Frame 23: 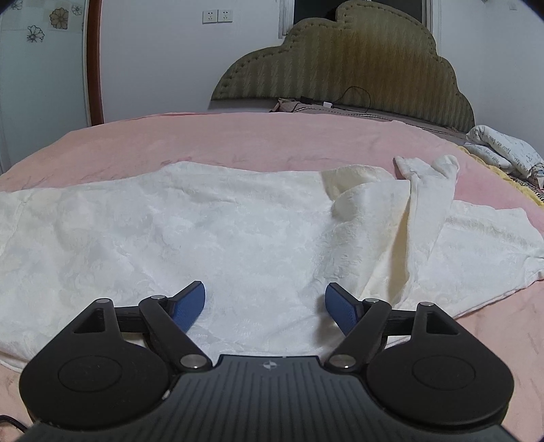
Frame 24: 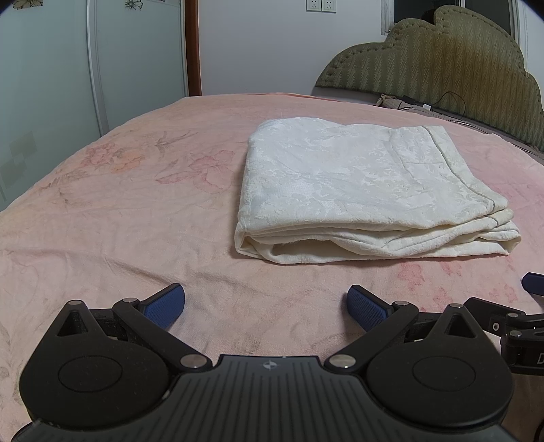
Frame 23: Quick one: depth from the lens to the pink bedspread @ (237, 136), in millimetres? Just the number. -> 455
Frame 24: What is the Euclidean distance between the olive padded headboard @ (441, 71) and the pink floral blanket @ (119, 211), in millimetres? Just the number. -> 1570
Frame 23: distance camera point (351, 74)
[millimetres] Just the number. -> 1186
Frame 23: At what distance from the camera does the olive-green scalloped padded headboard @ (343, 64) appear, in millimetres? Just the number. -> 1155
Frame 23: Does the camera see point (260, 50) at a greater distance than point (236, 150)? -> yes
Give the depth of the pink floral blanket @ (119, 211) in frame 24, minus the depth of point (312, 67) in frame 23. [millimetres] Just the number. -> -973
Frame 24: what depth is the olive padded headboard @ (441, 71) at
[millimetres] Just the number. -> 960
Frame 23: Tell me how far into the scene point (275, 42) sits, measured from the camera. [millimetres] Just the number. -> 1102
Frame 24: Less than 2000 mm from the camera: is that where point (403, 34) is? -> yes
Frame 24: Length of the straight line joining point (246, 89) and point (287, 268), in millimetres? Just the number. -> 1397
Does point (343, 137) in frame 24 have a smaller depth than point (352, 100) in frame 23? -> yes
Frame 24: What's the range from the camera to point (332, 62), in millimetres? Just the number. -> 1099
